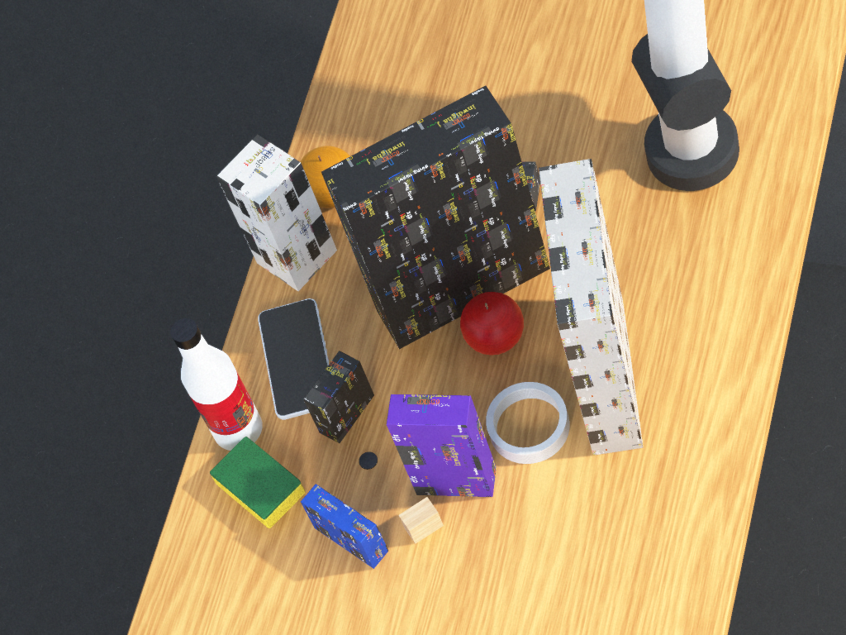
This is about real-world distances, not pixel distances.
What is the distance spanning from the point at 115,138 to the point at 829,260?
126.7 cm

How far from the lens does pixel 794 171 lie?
273.4cm

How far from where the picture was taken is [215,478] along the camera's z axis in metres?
2.636

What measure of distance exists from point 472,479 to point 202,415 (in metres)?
0.322

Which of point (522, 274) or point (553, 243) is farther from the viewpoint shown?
point (522, 274)

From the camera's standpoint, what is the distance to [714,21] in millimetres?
2869

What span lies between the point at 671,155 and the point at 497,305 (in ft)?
0.965

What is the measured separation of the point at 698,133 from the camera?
2686 mm

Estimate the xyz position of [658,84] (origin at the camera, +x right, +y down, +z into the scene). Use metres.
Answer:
(0.268, -0.264, 2.606)

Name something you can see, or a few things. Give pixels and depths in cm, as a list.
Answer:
- box (442, 445): 248.9 cm
- coin (368, 460): 264.1 cm

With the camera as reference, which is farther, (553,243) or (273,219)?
(273,219)

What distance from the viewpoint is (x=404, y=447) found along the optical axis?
2506 mm

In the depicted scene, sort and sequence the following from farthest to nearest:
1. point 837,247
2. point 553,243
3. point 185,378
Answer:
point 837,247
point 185,378
point 553,243

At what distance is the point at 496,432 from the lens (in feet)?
8.628

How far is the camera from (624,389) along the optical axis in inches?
97.17

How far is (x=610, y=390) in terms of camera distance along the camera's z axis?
8.095 feet

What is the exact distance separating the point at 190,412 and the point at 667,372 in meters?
1.261

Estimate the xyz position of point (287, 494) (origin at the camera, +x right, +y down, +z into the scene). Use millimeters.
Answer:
(-155, 201, 2606)
